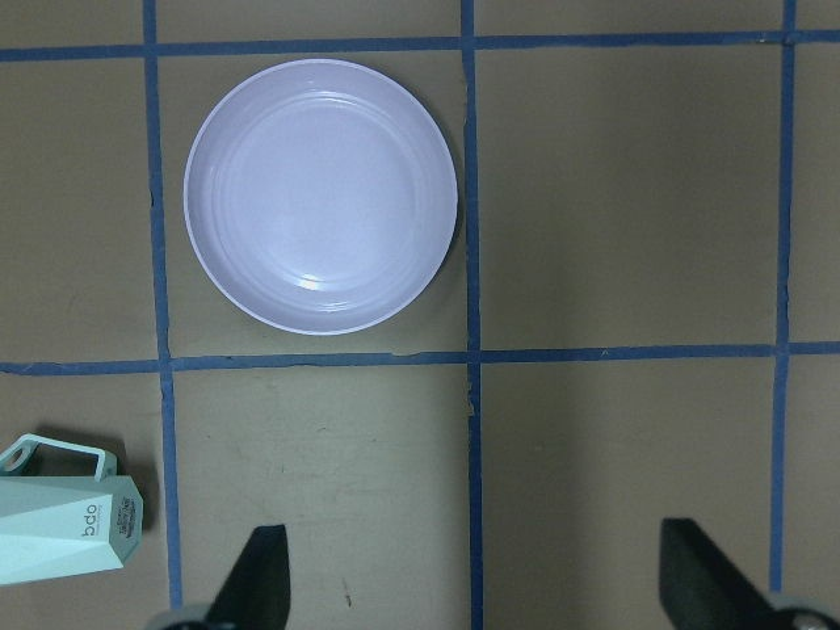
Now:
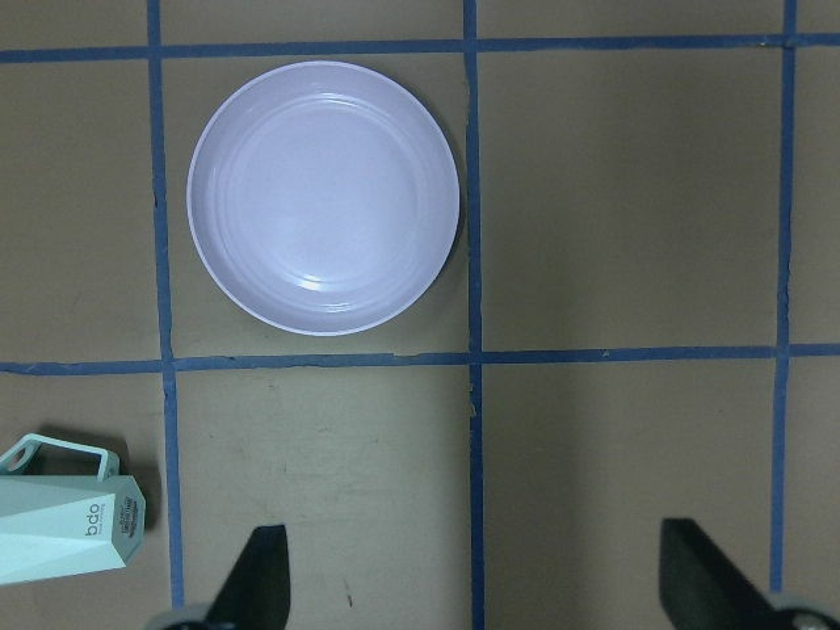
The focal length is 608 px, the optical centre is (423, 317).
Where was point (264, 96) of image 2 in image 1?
[261, 94]
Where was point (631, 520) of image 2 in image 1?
[631, 519]
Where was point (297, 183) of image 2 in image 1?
[294, 181]
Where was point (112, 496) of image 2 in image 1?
[109, 497]
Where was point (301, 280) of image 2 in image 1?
[298, 279]
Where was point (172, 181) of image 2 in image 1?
[169, 180]
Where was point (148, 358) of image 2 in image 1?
[146, 358]
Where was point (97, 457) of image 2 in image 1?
[94, 457]
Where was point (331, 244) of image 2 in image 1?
[329, 243]
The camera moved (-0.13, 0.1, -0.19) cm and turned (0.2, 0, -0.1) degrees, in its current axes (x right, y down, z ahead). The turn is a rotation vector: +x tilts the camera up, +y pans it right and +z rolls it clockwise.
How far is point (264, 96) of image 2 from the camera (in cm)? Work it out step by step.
In image 1: (261, 94)
Lens distortion: small
Corrected for the turn = (261, 94) rotated by (-0.2, 0, 0.1) degrees = (262, 96)
Parallax in x = 262 - 264 = -2 px, too small to triangulate
Estimated depth ≈ 45.1 cm
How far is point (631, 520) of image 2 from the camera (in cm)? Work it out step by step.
In image 1: (631, 519)
Lens distortion: small
Corrected for the turn = (631, 519) rotated by (-0.2, 0, 0.1) degrees = (631, 522)
Parallax in y = 522 - 520 = 2 px, too small to triangulate
Estimated depth ≈ 48.8 cm
